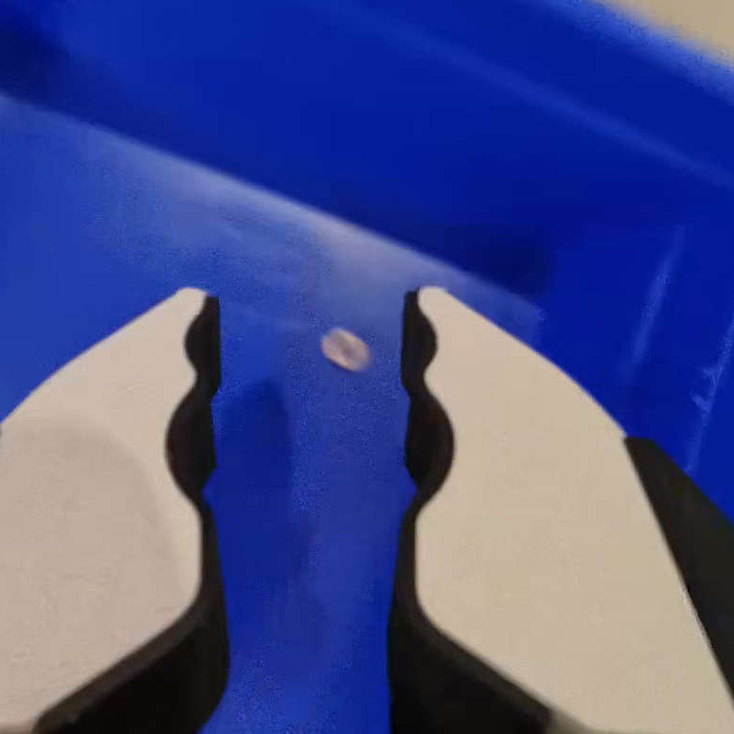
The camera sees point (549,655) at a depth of 7.0 cm.
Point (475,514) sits 8.4 cm from the camera.
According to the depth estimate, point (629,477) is 9.0 cm from the camera.
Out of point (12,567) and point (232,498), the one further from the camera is point (232,498).
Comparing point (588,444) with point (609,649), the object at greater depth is point (588,444).
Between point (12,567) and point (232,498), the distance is 15.2 cm.
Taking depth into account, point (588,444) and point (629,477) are 0.6 cm apart.
